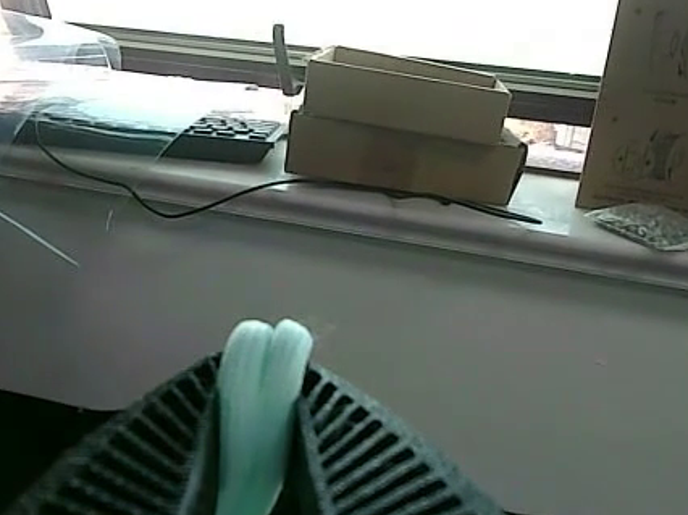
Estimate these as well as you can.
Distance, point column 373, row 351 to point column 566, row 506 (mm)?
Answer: The 3D distance between point column 373, row 351 and point column 566, row 506 comes to 203 mm.
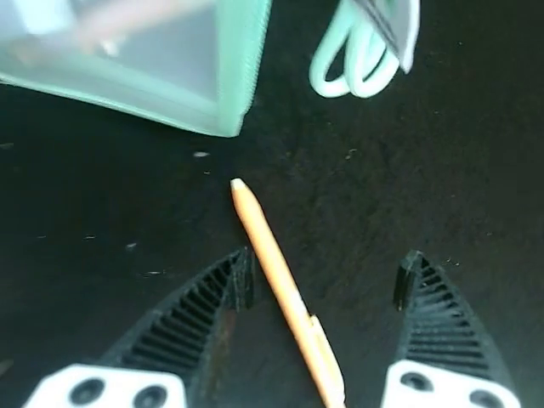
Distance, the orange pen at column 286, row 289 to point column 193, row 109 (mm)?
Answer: The 3D distance between the orange pen at column 286, row 289 and point column 193, row 109 comes to 117 mm.
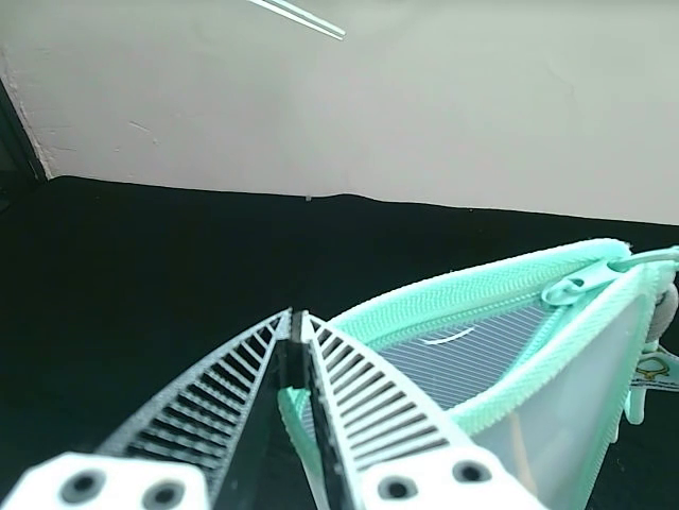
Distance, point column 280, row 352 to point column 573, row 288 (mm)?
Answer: The 3D distance between point column 280, row 352 and point column 573, row 288 comes to 125 mm.
